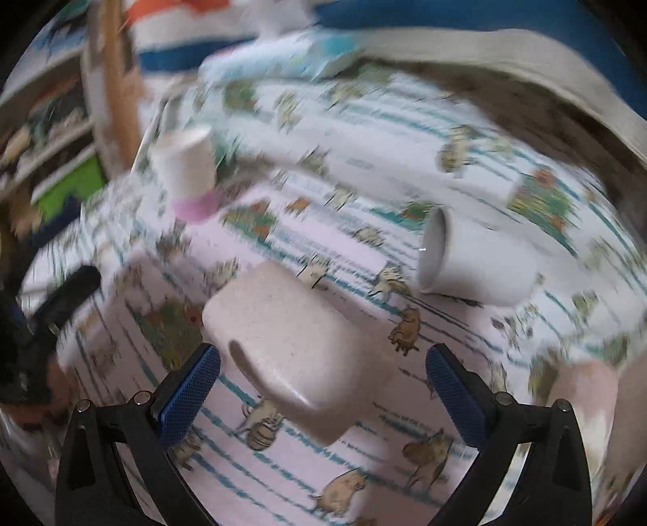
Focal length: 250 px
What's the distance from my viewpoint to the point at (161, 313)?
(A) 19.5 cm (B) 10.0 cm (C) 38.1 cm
(A)
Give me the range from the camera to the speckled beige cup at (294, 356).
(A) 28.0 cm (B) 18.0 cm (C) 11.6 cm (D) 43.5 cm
(C)
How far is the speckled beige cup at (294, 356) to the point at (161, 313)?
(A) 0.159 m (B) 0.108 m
(A)
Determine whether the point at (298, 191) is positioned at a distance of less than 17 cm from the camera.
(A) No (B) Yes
(A)
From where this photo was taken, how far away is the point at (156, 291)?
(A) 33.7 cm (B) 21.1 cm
(B)
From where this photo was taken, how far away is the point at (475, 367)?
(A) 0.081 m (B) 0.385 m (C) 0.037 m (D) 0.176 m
(D)
